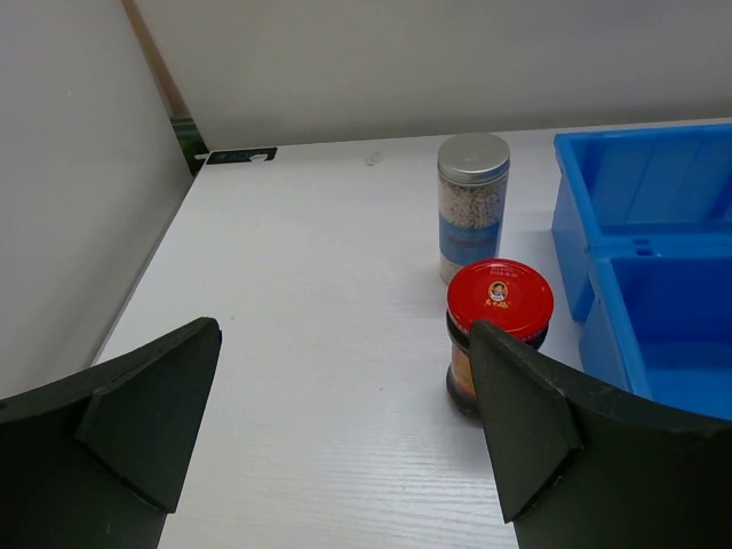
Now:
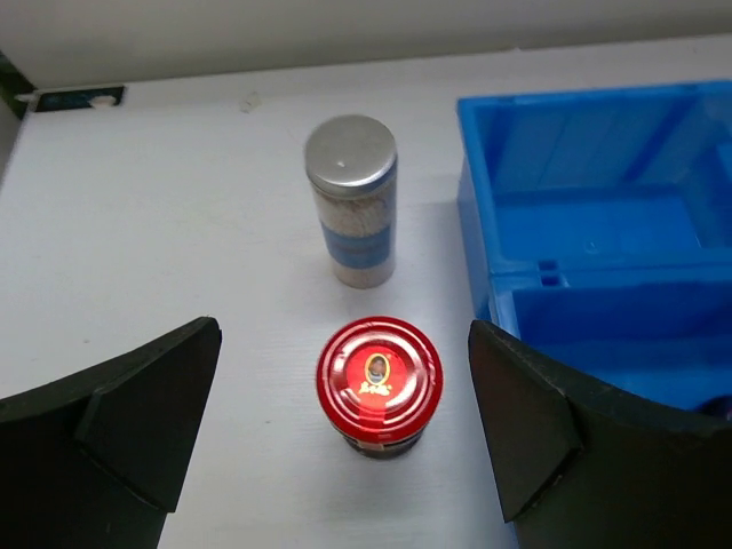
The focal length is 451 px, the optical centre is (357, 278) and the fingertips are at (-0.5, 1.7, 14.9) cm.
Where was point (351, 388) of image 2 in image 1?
[476, 305]
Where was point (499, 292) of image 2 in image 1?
[598, 257]
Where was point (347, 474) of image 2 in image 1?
[451, 434]
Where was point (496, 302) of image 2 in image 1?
[596, 265]
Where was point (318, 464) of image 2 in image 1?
[425, 426]
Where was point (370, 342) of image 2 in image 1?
[491, 275]
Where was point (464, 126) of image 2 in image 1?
[562, 152]
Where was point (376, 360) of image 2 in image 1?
[497, 285]
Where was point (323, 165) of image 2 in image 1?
[451, 160]
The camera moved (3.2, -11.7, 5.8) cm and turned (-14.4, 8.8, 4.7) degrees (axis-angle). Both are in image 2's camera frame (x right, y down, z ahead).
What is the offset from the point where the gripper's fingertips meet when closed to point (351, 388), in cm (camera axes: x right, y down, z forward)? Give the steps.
Match in image 1: (476, 305)
Lens distortion: small
With the camera's turn undone = (476, 305) rotated by (14.4, -8.8, -4.7) degrees = (403, 184)
Parallax in y = 184 - 388 = -204 px
Pixels from centre = 184 - 278 = -94 px
Depth = (focal length * move down - pixels from centre * move ahead) / parallax = (451 * (-11.7) - (-94) * 5.8) / (-204) = (-5276.7 - (-545.2)) / (-204) = -4731.5 / (-204) = 23.2 cm
Right of the camera = (x - centre x) * depth / focal length = (351 - 357) * 23.2 / 451 = -0.3 cm
Down from the camera = (y - centre y) * depth / focal length = (388 - 278) * 23.2 / 451 = 5.7 cm
From the fingertips = (right, down, depth) - fingertips = (-0.3, 5.7, 23.2) - (-0.5, 1.7, 14.9) = (0.2, 4.0, 8.3) cm
Would the fingertips close on that exact spot? no
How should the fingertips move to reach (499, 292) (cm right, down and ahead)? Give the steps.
Match in image 1: (598, 257)
Lens distortion: small
With the camera's turn undone = (598, 257) rotated by (14.4, -8.8, -4.7) degrees = (517, 128)
Parallax in y = 128 - 292 = -164 px
Pixels from centre = 128 - 278 = -150 px
Depth = (focal length * move down - pixels from centre * move ahead) / parallax = (451 * (-11.7) - (-150) * 5.8) / (-164) = (-5276.7 - (-870)) / (-164) = -4406.7 / (-164) = 26.9 cm
Right of the camera = (x - centre x) * depth / focal length = (499 - 357) * 26.9 / 451 = 8.5 cm
Down from the camera = (y - centre y) * depth / focal length = (292 - 278) * 26.9 / 451 = 0.8 cm
From the fingertips = (right, down, depth) - fingertips = (8.5, 0.8, 26.9) - (-0.5, 1.7, 14.9) = (9.0, -0.9, 12.0) cm
Would the fingertips close on that exact spot? no
